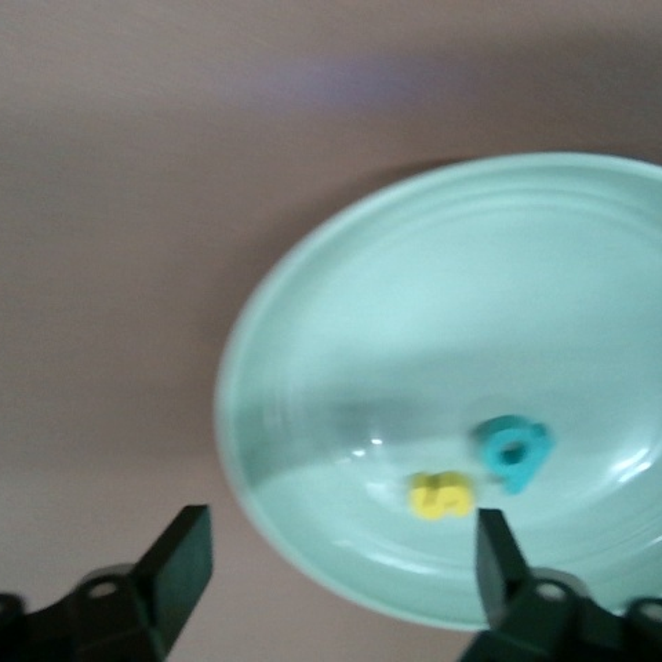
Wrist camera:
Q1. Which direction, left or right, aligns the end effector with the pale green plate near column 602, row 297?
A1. My answer: right.

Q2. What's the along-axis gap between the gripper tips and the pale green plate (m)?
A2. 0.015 m.

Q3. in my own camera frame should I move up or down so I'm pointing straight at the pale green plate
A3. Camera frame says up.

